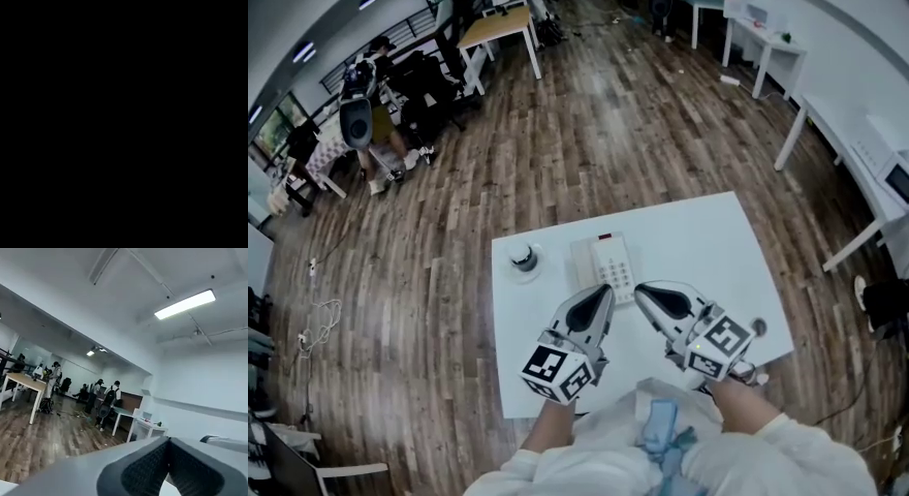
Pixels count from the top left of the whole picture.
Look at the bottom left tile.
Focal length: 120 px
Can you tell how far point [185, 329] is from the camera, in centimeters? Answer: 305.8
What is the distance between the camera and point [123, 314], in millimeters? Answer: 3450
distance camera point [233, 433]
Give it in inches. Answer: 61.4
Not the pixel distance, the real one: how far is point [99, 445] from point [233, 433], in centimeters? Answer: 279.3
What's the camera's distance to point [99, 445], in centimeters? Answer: 258.3
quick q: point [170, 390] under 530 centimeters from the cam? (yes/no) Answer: Yes.
